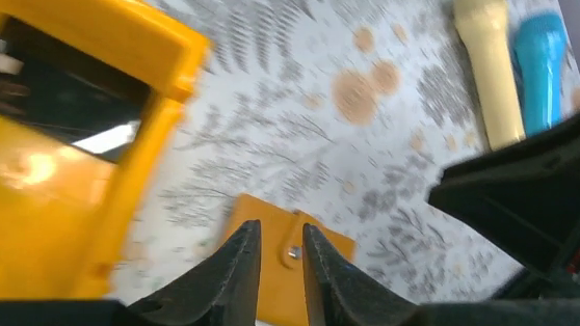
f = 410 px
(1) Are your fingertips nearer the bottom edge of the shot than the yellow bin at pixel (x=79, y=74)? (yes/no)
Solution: Yes.
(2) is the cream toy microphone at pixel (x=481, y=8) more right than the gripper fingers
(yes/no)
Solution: yes
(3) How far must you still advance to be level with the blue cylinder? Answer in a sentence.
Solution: To be level with the blue cylinder, the gripper must still advance 30.7cm.
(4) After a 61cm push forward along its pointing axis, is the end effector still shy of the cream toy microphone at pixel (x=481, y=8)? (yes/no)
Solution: no
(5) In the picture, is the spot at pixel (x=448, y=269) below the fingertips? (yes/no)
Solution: Yes.
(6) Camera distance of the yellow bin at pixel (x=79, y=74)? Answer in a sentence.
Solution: The estimated depth of the yellow bin from the camera is 24.1cm.
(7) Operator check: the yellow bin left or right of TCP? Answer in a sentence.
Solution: Relative to my fingers, the yellow bin is on my left.
